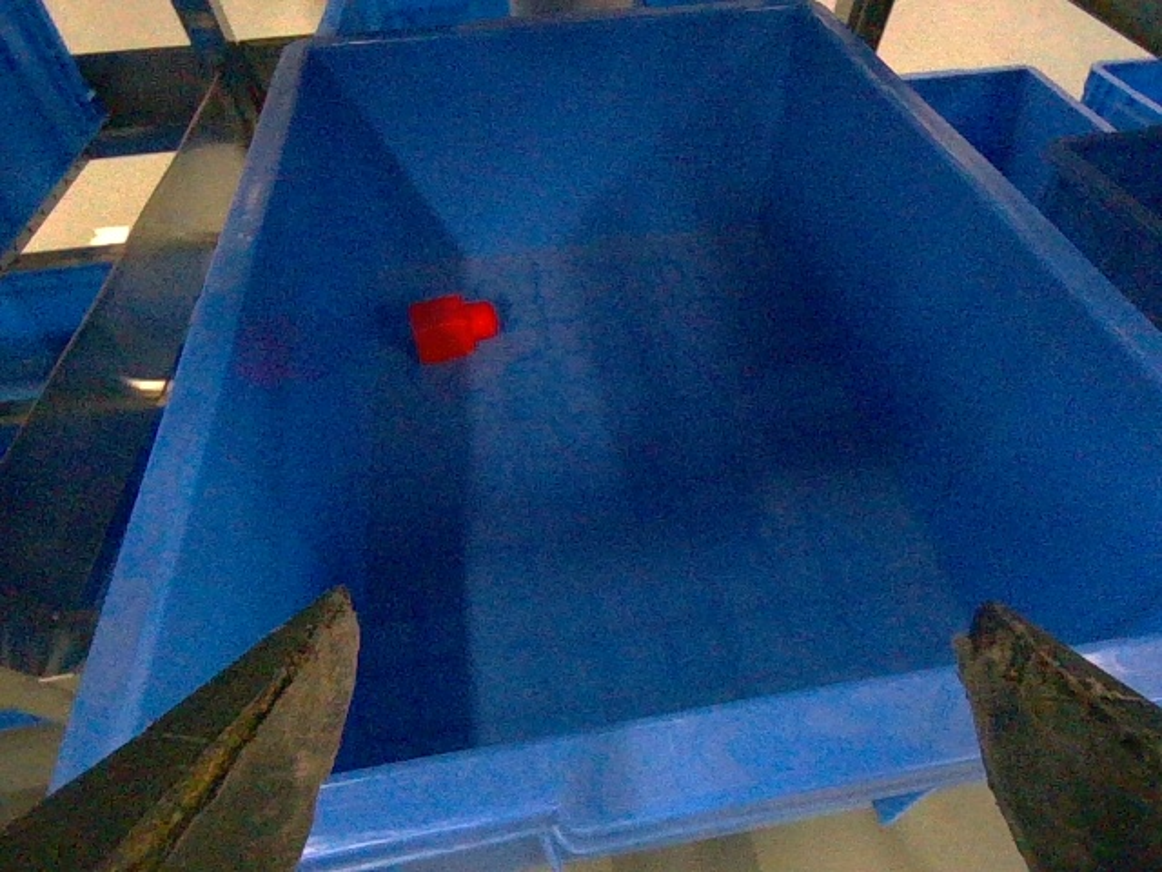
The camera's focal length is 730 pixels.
Operator: What width must the gripper clear to close on the red block at 451,329, in mm?
Robot: 61 mm.
Operator: I'm trying to figure out if the red block at 451,329 or the deep blue bin at 725,763 is closer to the camera. Which?
Robot: The deep blue bin.
